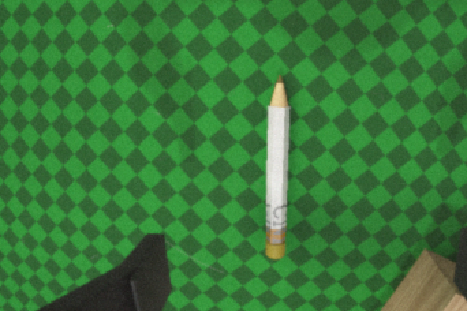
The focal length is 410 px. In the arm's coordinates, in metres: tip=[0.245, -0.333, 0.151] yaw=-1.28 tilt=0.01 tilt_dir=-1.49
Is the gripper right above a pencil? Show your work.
Pencil: at (277, 172)
Where the gripper would land: (306, 206)
Gap right in the image ≈ -0.015 m
Gap up in the image ≈ 0.021 m
Image right, in the arm's axes = (cos(yaw), sin(yaw)) = (cos(-1.28), sin(-1.28)) = (0.287, -0.958)
Image up, in the arm's axes = (-sin(yaw), cos(yaw)) = (0.958, 0.287)
Move = gap right · image right + gap up · image up = -0.015 · (0.287, -0.958) + 0.021 · (0.958, 0.287) = (0.016, 0.020) m
Goal = tip + move = (0.245, -0.333) + (0.016, 0.020) = (0.261, -0.313) m
Distance to move = √(0.016² + 0.020²) = 0.026 m
Lined up (within 0.02 m)? 0.026 ≥ 0.02, so no
